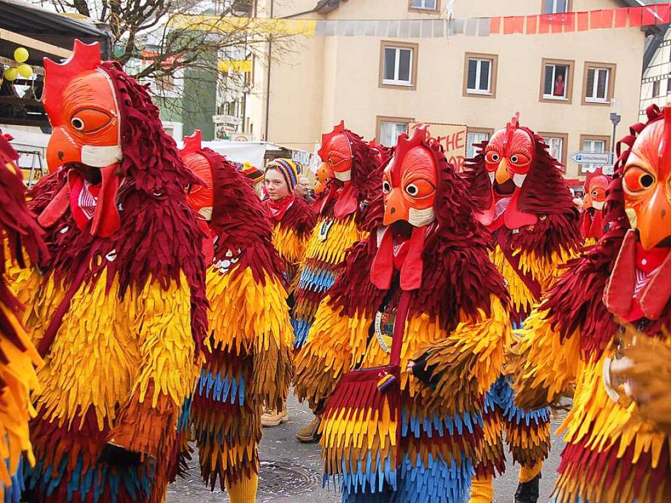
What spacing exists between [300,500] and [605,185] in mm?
5732

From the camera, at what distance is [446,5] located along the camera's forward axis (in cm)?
2484

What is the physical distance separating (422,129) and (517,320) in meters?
1.95

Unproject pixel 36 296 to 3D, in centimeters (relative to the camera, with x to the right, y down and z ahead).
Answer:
(-113, 17, 285)

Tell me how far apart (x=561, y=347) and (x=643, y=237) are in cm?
55

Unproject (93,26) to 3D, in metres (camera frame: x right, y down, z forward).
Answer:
(-2.26, -2.10, 7.05)

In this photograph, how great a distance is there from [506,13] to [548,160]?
22.0 metres

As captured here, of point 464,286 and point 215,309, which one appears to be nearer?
point 464,286

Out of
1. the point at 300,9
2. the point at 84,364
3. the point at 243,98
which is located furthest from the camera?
the point at 243,98

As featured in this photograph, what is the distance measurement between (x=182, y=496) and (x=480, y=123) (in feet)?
71.9

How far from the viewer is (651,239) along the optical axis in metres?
2.22

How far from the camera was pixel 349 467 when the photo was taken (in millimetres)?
3139

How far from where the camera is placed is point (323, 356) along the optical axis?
3404 millimetres

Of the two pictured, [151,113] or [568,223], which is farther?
[568,223]

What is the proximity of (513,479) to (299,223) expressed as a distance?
3.22 metres

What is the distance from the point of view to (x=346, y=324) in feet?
11.2

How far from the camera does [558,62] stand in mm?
25500

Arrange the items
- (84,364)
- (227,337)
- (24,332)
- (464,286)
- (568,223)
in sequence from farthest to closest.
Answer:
(568,223), (227,337), (464,286), (84,364), (24,332)

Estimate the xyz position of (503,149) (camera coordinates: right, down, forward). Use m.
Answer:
(1.12, -0.68, 5.05)

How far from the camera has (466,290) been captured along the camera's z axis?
320 cm

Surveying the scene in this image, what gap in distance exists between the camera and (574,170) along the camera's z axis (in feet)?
83.5

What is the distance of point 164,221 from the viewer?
111 inches

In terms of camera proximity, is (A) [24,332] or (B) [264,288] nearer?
(A) [24,332]
